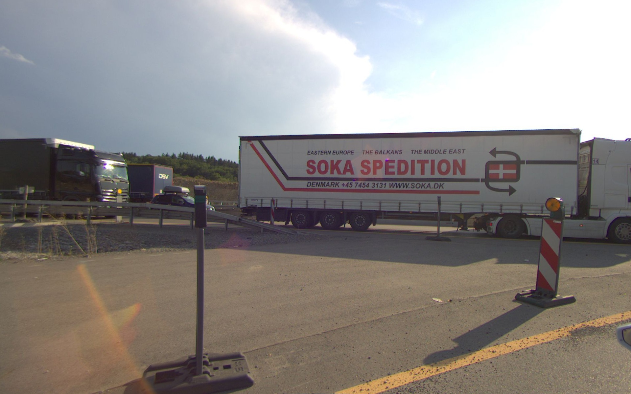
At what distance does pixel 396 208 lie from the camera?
13.9 m

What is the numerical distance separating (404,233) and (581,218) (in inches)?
259

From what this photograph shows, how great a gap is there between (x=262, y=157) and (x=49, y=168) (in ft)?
39.3

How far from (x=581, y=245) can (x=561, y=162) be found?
3.43 meters

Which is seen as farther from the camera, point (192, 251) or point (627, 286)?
point (192, 251)

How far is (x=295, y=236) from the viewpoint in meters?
10.3

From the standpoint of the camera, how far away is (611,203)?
39.0 ft

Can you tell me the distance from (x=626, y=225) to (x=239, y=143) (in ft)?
51.0

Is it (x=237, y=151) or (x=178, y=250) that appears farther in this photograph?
(x=237, y=151)

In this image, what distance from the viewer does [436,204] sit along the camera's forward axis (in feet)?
36.5

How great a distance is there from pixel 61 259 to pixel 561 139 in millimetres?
15483

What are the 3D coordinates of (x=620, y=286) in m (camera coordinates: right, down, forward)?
(5.22, 1.45, 5.58)

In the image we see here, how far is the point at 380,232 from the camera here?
12.0 metres

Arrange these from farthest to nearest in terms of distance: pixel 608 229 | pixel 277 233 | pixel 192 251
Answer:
pixel 608 229
pixel 277 233
pixel 192 251

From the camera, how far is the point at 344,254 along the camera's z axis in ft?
25.3

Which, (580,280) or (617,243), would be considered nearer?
(580,280)

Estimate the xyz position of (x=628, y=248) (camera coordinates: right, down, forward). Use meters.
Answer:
(9.30, 1.42, 9.69)

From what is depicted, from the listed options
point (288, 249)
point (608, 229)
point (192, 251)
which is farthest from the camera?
point (608, 229)

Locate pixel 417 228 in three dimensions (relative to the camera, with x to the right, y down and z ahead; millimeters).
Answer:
(4392, 1245, 14255)

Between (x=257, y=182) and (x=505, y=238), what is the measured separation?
33.2 feet

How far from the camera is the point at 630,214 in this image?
1172cm

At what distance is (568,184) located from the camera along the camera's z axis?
477 inches

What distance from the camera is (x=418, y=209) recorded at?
542 inches
